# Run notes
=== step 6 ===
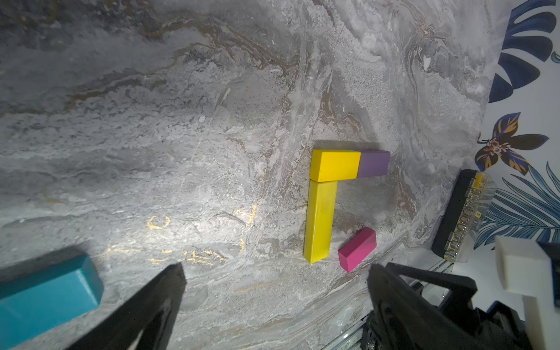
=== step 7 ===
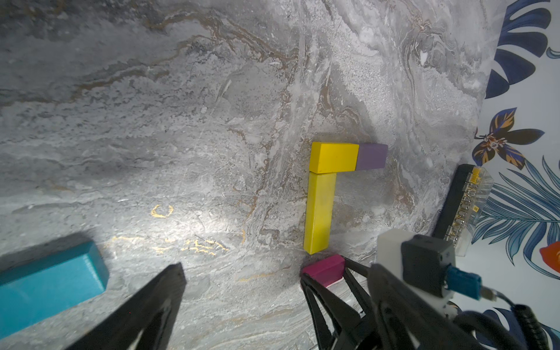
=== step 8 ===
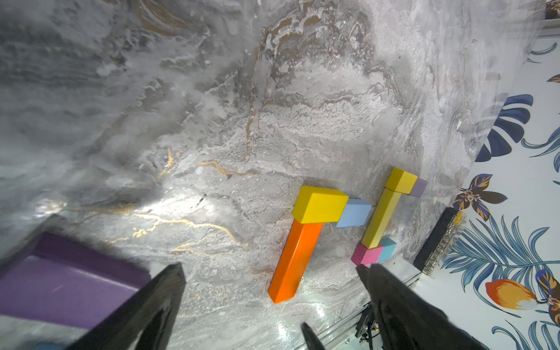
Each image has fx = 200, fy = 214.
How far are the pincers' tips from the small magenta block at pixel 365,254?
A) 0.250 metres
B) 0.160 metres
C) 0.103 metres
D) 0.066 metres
A

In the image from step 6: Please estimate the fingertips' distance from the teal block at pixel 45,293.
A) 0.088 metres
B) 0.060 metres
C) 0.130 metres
C

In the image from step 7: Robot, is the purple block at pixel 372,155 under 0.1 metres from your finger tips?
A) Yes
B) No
B

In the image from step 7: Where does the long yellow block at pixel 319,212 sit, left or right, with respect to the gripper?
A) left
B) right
B

